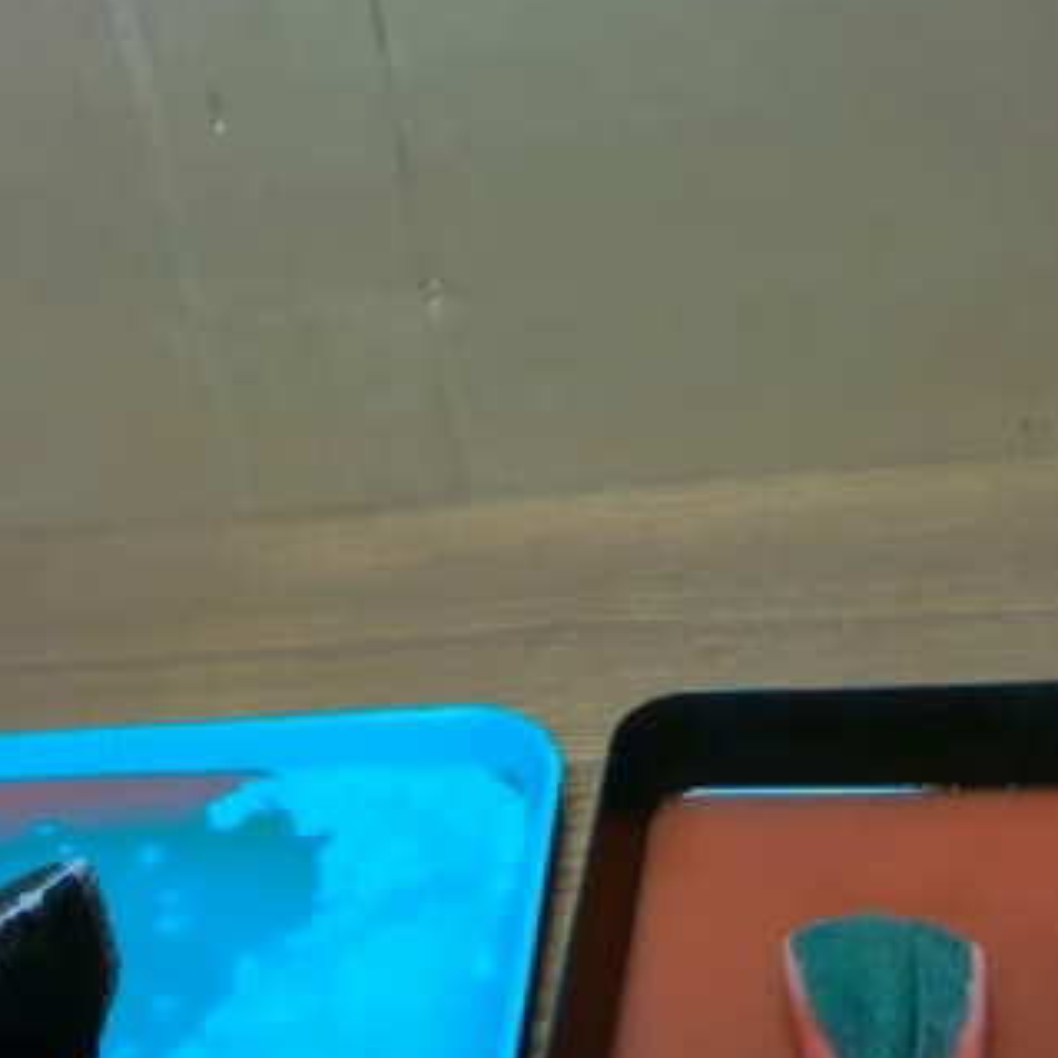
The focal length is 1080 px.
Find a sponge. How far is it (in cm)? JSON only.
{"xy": [883, 976], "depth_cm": 27.0}
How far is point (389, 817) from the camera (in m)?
0.390
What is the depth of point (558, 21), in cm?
54.6
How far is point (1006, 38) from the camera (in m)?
0.533
